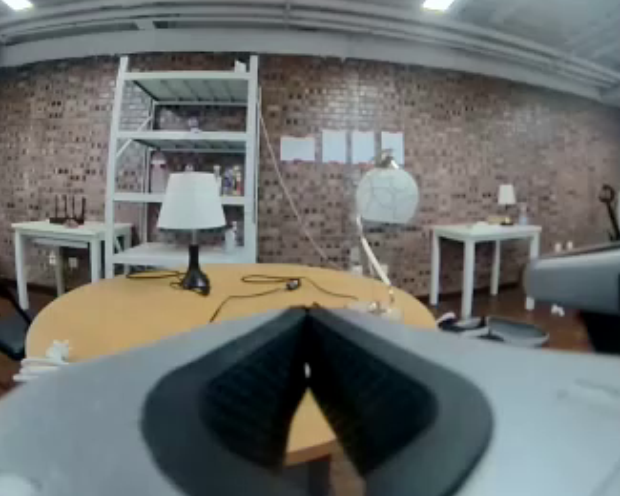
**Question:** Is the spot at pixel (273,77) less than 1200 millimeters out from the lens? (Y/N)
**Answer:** N

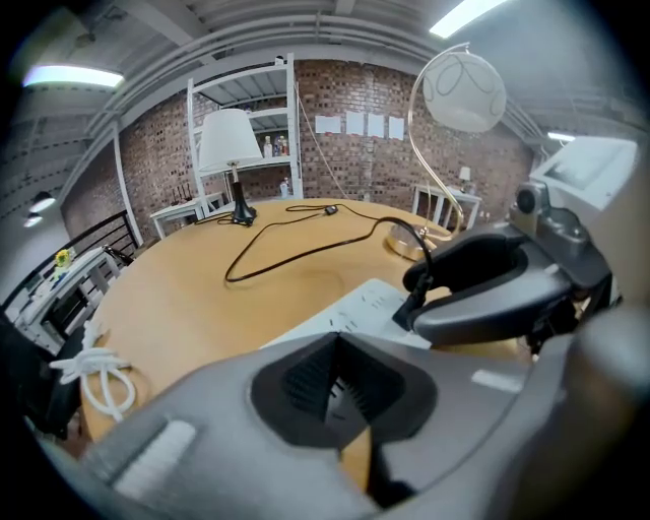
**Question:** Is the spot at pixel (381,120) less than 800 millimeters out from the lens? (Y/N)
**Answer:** N

